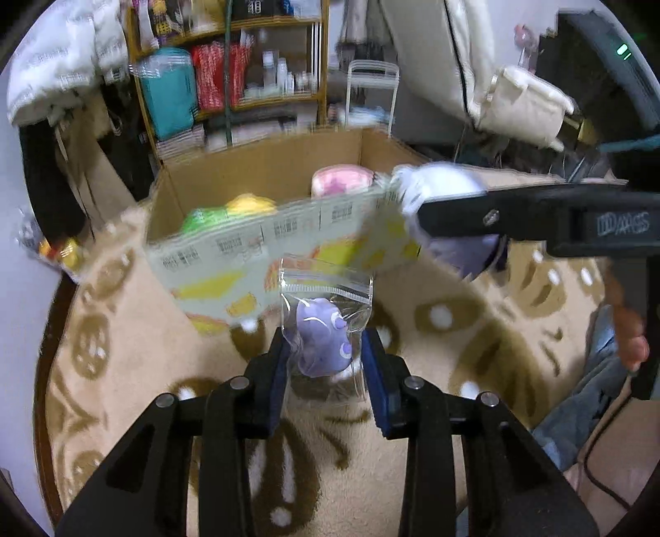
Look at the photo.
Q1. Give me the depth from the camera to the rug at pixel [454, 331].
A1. Around 0.245 m.

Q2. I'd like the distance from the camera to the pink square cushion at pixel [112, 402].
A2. Pink square cushion not visible.

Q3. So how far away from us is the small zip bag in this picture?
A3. Around 0.135 m.

